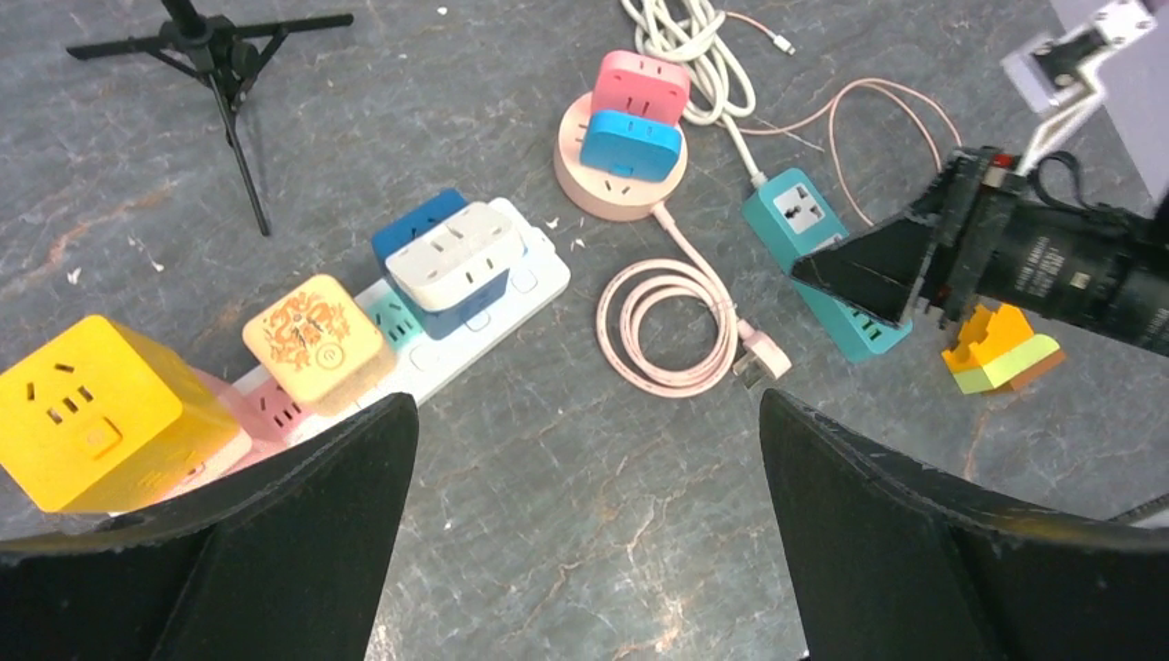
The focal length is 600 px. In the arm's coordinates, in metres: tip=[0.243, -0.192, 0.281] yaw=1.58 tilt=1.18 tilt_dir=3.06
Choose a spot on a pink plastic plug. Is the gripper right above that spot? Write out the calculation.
Pink plastic plug: at (643, 83)
Spot straight below the gripper: (511, 472)
Offset right in the picture ≈ 0.075 m
Offset up in the picture ≈ 0.253 m
Picture right, in the arm's axes = (cos(yaw), sin(yaw)) = (cos(1.58), sin(1.58)) = (-0.009, 1.000)
Picture up, in the arm's axes = (-sin(yaw), cos(yaw)) = (-1.000, -0.009)
Move = offset right × picture right + offset up × picture up = 0.075 × (-0.009, 1.000) + 0.253 × (-1.000, -0.009) = (-0.254, 0.073) m
Target = tip + move = (0.243, -0.192) + (-0.254, 0.073) = (-0.011, -0.119) m
Length of the move = √((-0.254)² + 0.073²) = 0.264 m
Lined up (within 0.02 m)? 0.264 ≥ 0.02, so no
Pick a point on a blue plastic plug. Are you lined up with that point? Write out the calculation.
Blue plastic plug: at (630, 148)
Spot straight below the gripper: (511, 472)
Offset right in the picture ≈ 0.068 m
Offset up in the picture ≈ 0.206 m
Picture right, in the arm's axes = (cos(yaw), sin(yaw)) = (cos(1.58), sin(1.58)) = (-0.009, 1.000)
Picture up, in the arm's axes = (-sin(yaw), cos(yaw)) = (-1.000, -0.009)
Move = offset right × picture right + offset up × picture up = 0.068 × (-0.009, 1.000) + 0.206 × (-1.000, -0.009) = (-0.207, 0.066) m
Target = tip + move = (0.243, -0.192) + (-0.207, 0.066) = (0.036, -0.126) m
Length of the move = √((-0.207)² + 0.066²) = 0.217 m
Lined up (within 0.02 m)? 0.217 ≥ 0.02, so no
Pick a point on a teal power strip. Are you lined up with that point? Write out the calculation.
Teal power strip: at (789, 214)
Spot straight below the gripper: (511, 472)
Offset right in the picture ≈ 0.207 m
Offset up in the picture ≈ 0.194 m
Picture right, in the arm's axes = (cos(yaw), sin(yaw)) = (cos(1.58), sin(1.58)) = (-0.009, 1.000)
Picture up, in the arm's axes = (-sin(yaw), cos(yaw)) = (-1.000, -0.009)
Move = offset right × picture right + offset up × picture up = 0.207 × (-0.009, 1.000) + 0.194 × (-1.000, -0.009) = (-0.196, 0.205) m
Target = tip + move = (0.243, -0.192) + (-0.196, 0.205) = (0.047, 0.013) m
Length of the move = √((-0.196)² + 0.205²) = 0.284 m
Lined up (within 0.02 m)? 0.284 ≥ 0.02, so no
